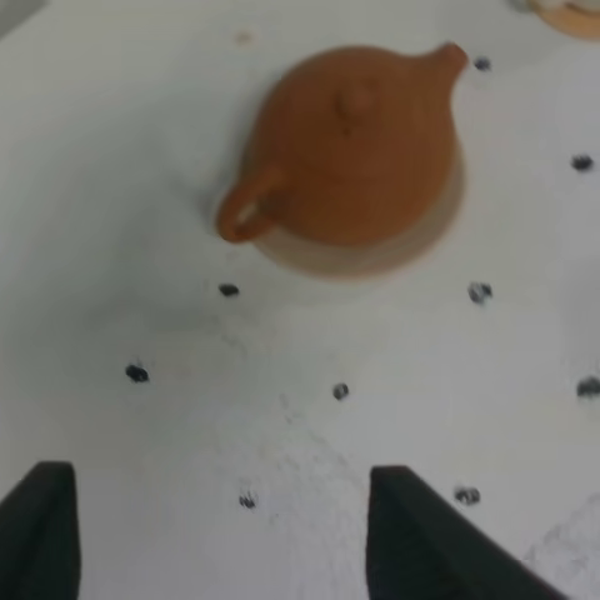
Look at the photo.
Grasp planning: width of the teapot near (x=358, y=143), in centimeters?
Roughly 9 centimeters.
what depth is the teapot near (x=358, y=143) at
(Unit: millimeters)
I'd estimate 318 millimeters.
